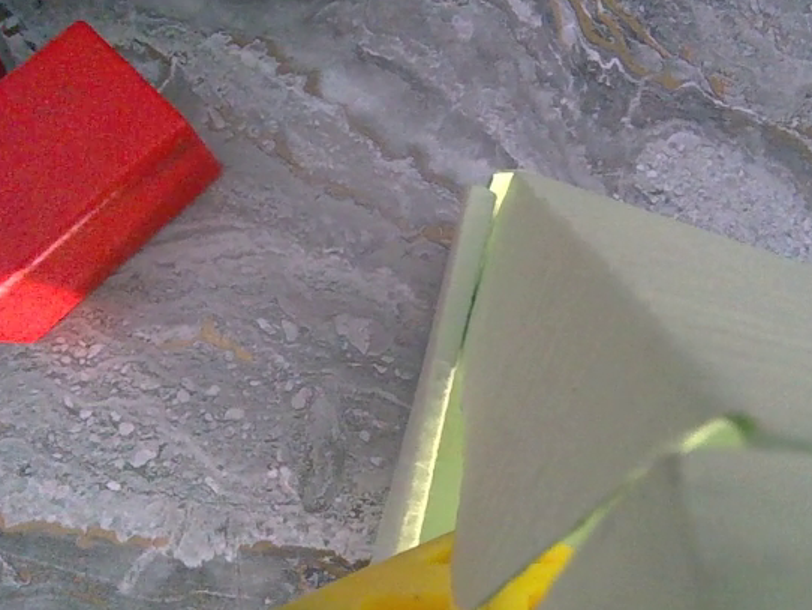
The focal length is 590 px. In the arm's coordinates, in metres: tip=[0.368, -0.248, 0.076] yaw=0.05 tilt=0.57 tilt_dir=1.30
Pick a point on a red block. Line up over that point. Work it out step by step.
Red block: at (80, 173)
Spot straight below the gripper: (442, 501)
Error right in the picture ~ -0.074 m
Error up in the picture ~ 0.069 m
Picture right, in the arm's axes = (cos(yaw), sin(yaw)) = (cos(0.05), sin(0.05)) = (0.999, 0.050)
Picture up, in the arm's axes = (-sin(yaw), cos(yaw)) = (-0.050, 0.999)
Move = error right * picture right + error up * picture up = -0.074 * (0.999, 0.050) + 0.069 * (-0.050, 0.999) = (-0.077, 0.065) m
New position = tip + move = (0.368, -0.248) + (-0.077, 0.065) = (0.291, -0.183) m
Length of the move = sqrt((-0.077)**2 + 0.065**2) = 0.101 m
Lined up before the move (within 0.02 m)? 0.101 >= 0.02, so no
